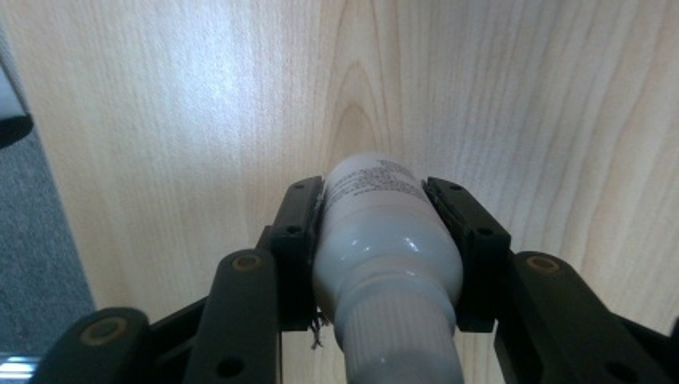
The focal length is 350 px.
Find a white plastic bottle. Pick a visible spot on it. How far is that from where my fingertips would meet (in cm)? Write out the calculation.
Where the fingertips would meet: pixel (366, 212), depth ≈ 11.2 cm
White plastic bottle: pixel (388, 264), depth ≈ 6.6 cm
Forward = object depth − fingertip depth = 6.6 − 11.2 = -4.6 cm
Right of the fingertips ≈ 0.1 cm
Down from the fingertips ≈ 0.7 cm
Straight-line distance = √(forward² + right² + down²) = √((-4.6)² + 0.1² + 0.7²) = 4.7 cm
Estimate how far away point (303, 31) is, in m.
0.126
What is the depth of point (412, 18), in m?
0.126
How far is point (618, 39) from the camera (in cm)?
13.0
